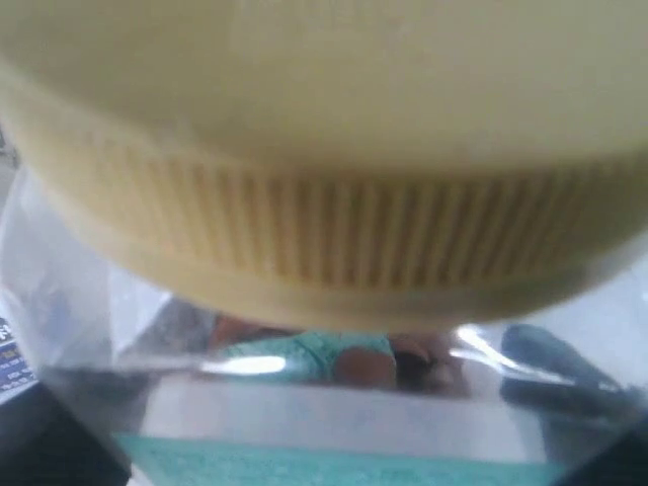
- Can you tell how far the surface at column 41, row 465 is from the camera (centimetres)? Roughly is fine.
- Roughly 6 centimetres from the viewpoint.
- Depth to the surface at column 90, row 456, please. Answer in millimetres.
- Roughly 66 millimetres.
